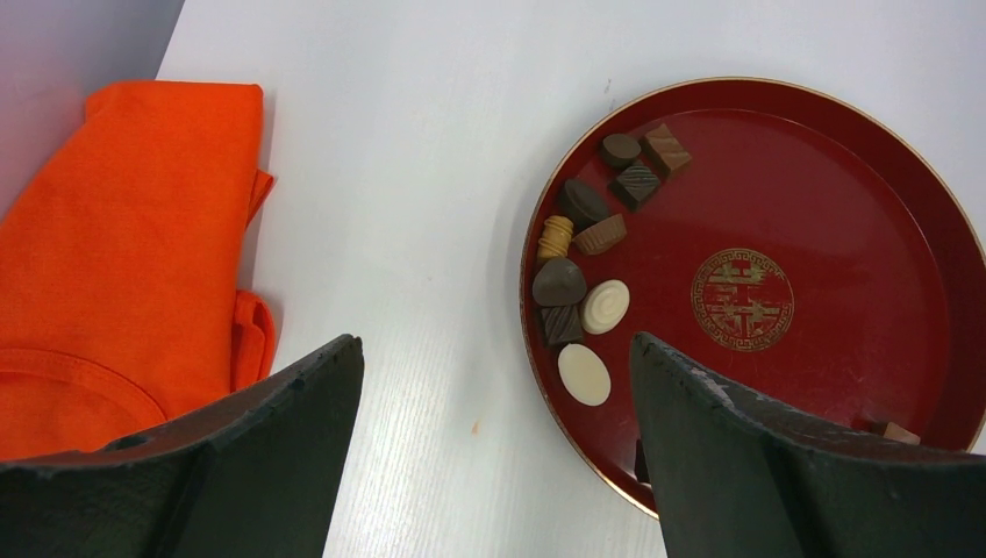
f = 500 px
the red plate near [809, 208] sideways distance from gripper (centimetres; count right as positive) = +22
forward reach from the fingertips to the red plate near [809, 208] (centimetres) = 18
